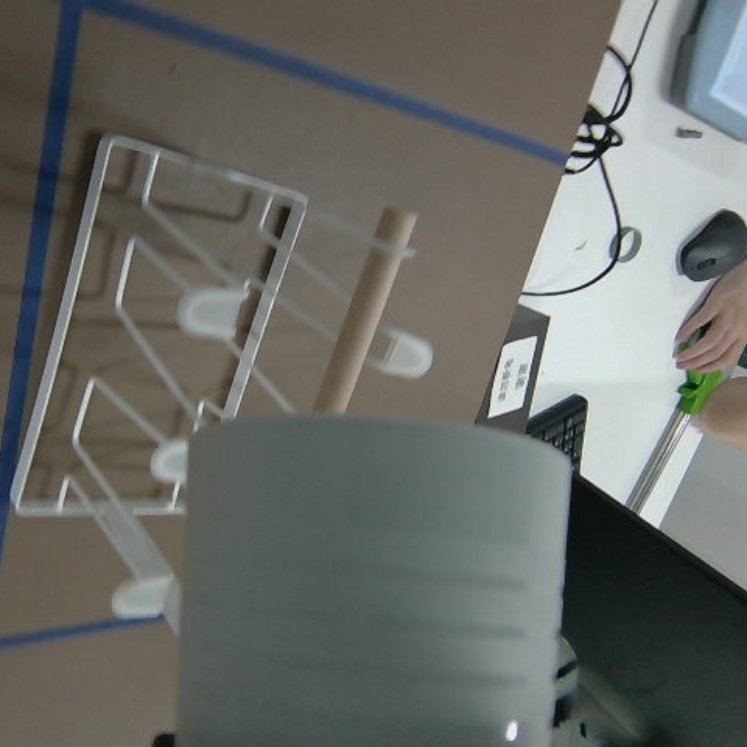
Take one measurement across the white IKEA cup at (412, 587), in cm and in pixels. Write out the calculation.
Real size ≈ 6.0 cm
Opposite edges: (183, 577), (560, 595)
Size in pixels = √((560 - 183)² + (595 - 577)²) = 377 px
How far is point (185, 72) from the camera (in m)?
0.387
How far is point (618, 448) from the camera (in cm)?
101.7
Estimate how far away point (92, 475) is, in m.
0.456
